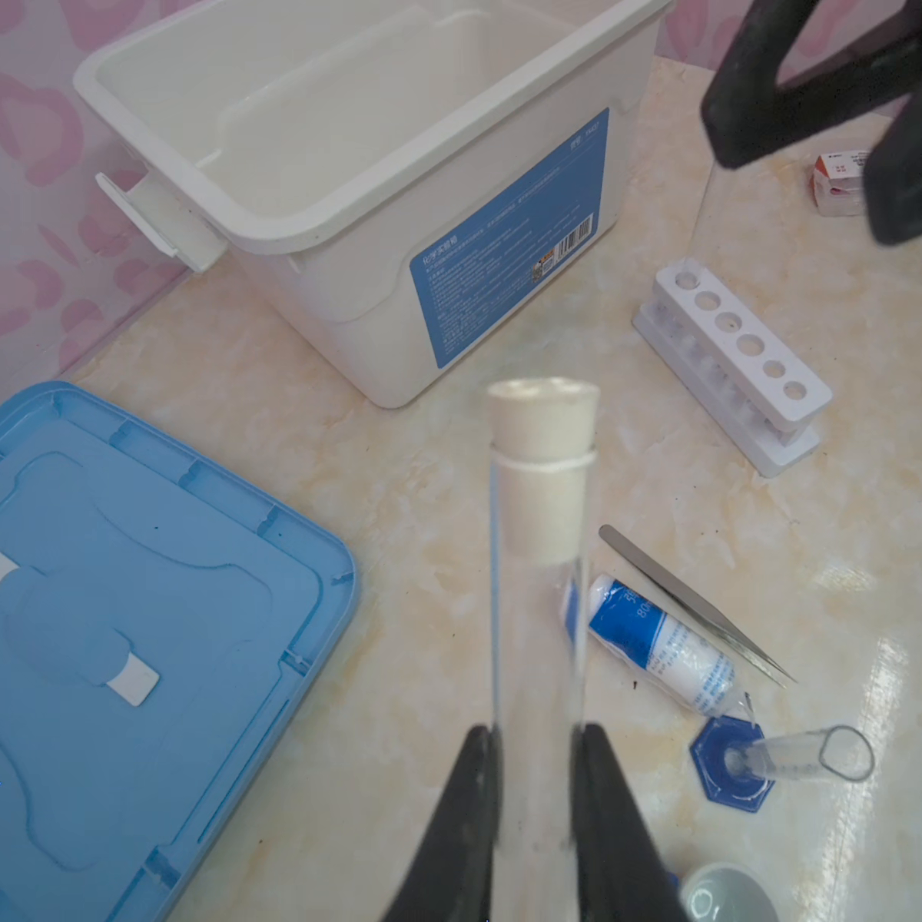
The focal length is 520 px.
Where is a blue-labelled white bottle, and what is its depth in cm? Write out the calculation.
Pixel: (641, 631)
Edges: (652, 675), (688, 628)
Apparent span = √((688 − 652)² + (675 − 628)²) = 59 px
Actual span ≈ 3.0 cm
Distance = focal length × actual span ÷ apparent span = 520 × 3.0 ÷ 59 = 26.4 cm
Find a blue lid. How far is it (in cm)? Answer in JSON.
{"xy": [83, 616], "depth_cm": 32.5}
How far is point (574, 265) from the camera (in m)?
0.449
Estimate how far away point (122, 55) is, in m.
0.314
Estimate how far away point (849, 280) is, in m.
0.422
